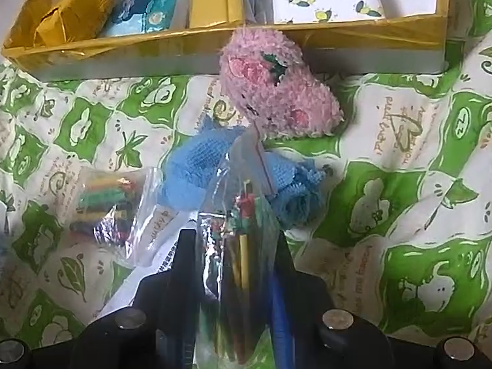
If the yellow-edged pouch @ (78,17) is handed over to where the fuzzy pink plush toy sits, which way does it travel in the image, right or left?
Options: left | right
right
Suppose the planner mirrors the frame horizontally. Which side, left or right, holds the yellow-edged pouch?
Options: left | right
right
